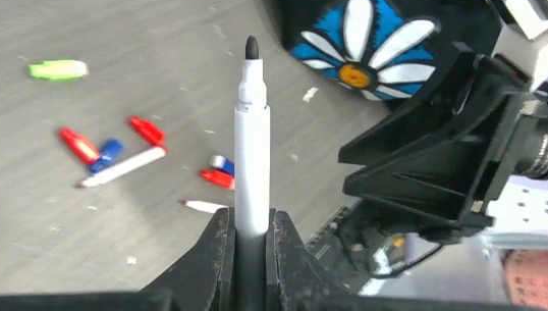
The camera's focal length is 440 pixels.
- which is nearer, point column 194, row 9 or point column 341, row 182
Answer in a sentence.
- Of point column 194, row 9 and point column 341, row 182, nearest the camera position is point column 194, row 9.
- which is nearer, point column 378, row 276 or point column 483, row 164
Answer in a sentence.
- Of point column 378, row 276 and point column 483, row 164, nearest the camera position is point column 483, row 164.
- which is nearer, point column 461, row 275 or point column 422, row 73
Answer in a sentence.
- Of point column 461, row 275 and point column 422, row 73, nearest the camera position is point column 422, row 73.
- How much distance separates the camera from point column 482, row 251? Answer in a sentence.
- The camera's distance to point column 482, row 251 comes out to 84.7 cm.
